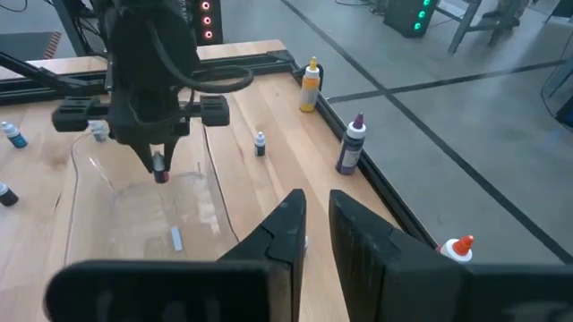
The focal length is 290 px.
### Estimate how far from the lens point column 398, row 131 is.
about 1.96 metres

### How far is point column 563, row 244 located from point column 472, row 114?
about 1.07 metres

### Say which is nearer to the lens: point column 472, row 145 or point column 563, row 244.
point column 563, row 244

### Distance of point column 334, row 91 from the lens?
about 2.27 metres

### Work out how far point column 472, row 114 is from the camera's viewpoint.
about 2.18 metres

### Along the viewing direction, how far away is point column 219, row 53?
about 0.78 metres

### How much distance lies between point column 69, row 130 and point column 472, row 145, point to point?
about 2.19 metres

